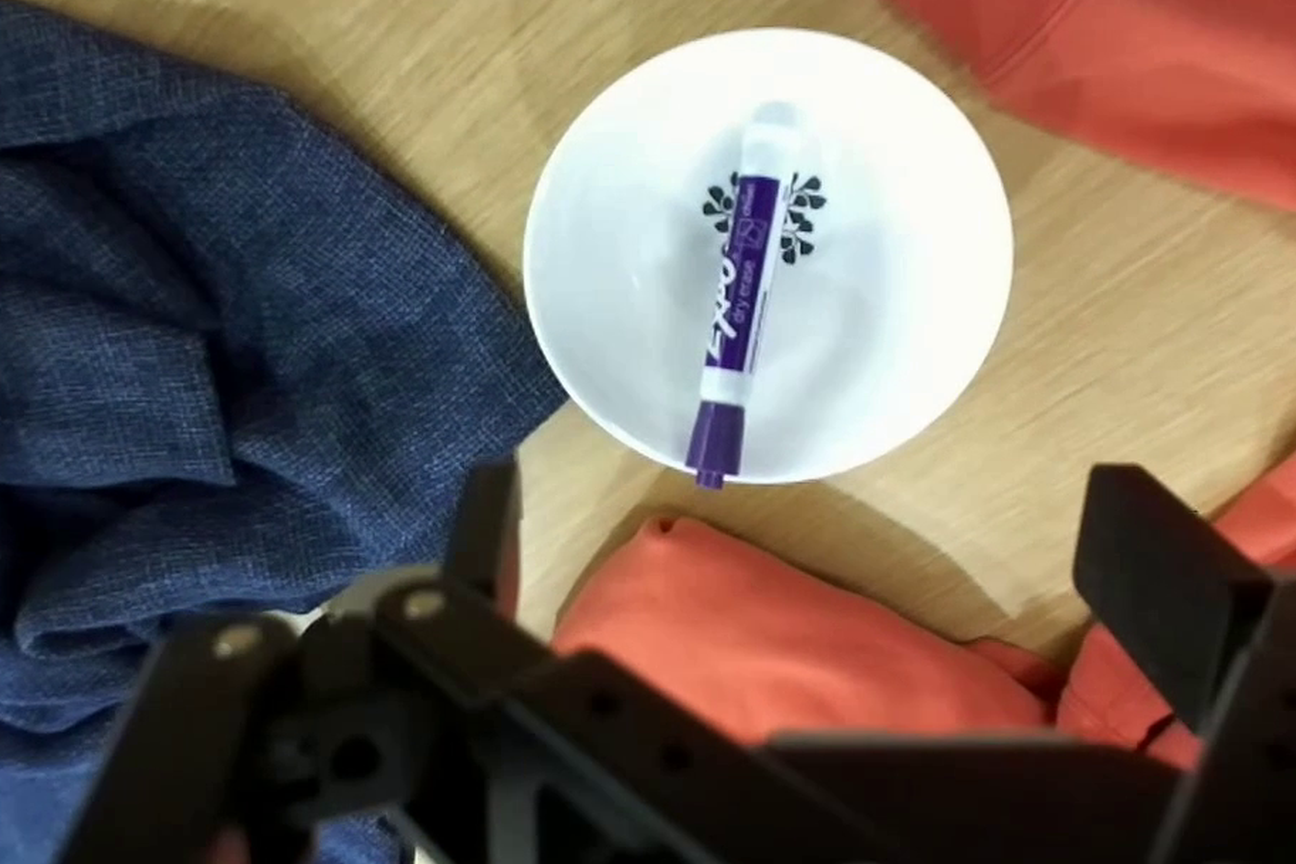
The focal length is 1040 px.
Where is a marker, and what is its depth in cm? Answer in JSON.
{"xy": [771, 135], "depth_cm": 34.3}
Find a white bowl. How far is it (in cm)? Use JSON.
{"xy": [892, 284], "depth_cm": 36.0}
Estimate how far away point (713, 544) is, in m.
0.414
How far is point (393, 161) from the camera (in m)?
0.377
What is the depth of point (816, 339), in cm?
37.6
